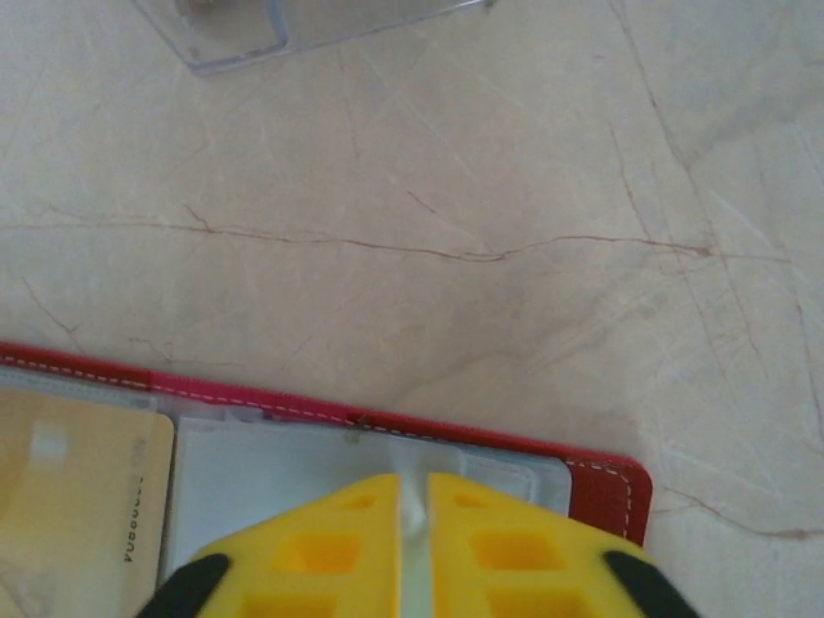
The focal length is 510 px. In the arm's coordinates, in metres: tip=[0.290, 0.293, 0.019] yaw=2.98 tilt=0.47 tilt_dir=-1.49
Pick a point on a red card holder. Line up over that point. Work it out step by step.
Red card holder: at (610, 483)
Going straight down, the gripper lands at: (418, 485)
Offset right in the picture ≈ 0.036 m
Offset up in the picture ≈ 0.002 m
Picture right, in the arm's axes = (cos(yaw), sin(yaw)) = (cos(2.98), sin(2.98)) = (-0.987, 0.161)
Picture up, in the arm's axes = (-sin(yaw), cos(yaw)) = (-0.161, -0.987)
Move = offset right × picture right + offset up × picture up = 0.036 × (-0.987, 0.161) + 0.002 × (-0.161, -0.987) = (-0.036, 0.004) m
Target = tip + move = (0.290, 0.293) + (-0.036, 0.004) = (0.254, 0.297) m
Length of the move = √((-0.036)² + 0.004²) = 0.036 m
Lined up before the move (within 0.02 m)? 0.036 ≥ 0.02, so no
